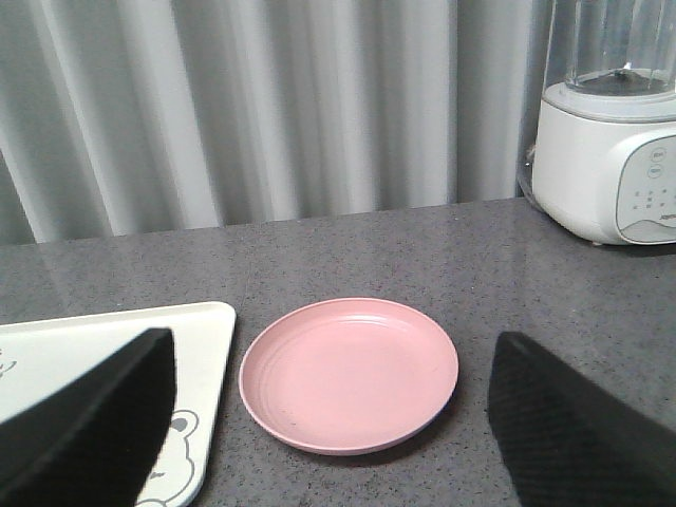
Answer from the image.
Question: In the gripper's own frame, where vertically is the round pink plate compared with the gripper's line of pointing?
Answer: 8.8 inches down

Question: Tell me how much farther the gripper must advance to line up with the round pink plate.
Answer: About 12.2 inches

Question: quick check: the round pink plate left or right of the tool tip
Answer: Right

